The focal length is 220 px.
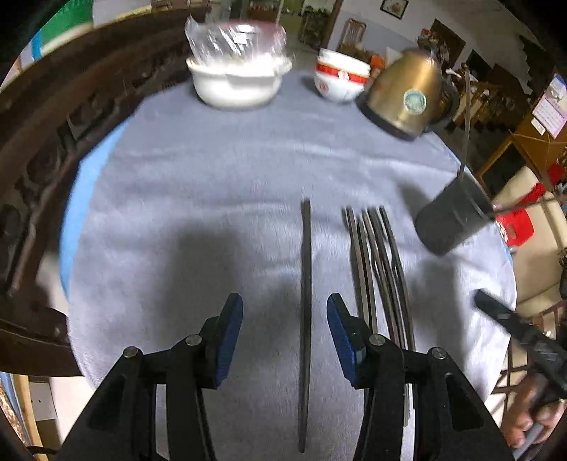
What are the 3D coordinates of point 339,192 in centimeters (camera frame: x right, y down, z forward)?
(7.1, -6.4, 26.3)

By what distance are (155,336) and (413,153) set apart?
0.52 metres

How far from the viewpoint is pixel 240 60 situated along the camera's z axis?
22.8 centimetres

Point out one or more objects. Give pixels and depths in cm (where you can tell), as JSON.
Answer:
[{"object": "plastic-covered white pot", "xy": [237, 71], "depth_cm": 23.7}, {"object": "dark wooden cabinet", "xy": [53, 142]}, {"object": "brass kettle", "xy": [407, 95], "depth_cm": 30.2}, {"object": "dark holder cup", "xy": [453, 216], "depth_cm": 19.9}]

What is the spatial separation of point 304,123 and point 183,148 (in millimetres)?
201

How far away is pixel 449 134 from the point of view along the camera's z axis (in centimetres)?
197.2

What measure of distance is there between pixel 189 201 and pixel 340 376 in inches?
8.96

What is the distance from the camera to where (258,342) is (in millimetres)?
167

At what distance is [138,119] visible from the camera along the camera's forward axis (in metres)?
0.27

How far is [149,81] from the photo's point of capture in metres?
0.32

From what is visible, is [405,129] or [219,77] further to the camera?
[405,129]

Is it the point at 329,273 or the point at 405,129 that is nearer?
the point at 329,273

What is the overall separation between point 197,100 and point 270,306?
378 millimetres

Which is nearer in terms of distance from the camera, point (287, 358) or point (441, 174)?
point (287, 358)

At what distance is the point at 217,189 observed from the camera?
8.98 inches

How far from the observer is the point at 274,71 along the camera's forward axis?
0.25 meters

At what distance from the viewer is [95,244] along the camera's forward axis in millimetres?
168

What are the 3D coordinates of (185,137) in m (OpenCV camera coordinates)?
(-0.140, -0.151, 0.262)
